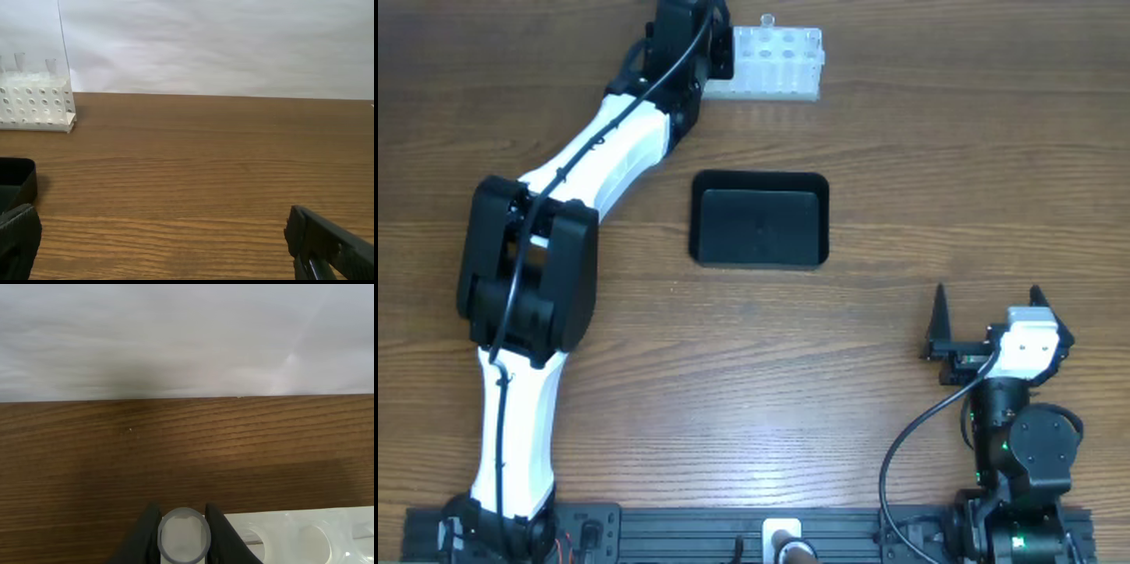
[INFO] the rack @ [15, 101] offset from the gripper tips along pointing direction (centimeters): 31.3
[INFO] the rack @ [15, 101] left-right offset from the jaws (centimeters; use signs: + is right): -27.2
